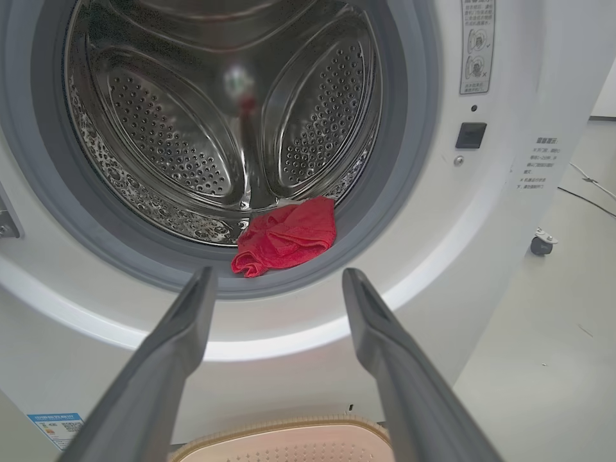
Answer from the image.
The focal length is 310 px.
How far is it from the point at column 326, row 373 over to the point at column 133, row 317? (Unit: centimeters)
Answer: 24.5 cm
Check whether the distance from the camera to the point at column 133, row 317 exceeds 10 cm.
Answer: yes
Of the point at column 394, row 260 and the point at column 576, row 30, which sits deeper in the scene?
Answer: the point at column 394, row 260
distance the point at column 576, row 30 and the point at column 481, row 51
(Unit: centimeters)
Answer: 6.1 cm
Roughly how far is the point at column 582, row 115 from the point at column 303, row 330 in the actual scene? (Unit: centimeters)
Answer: 31.8 cm
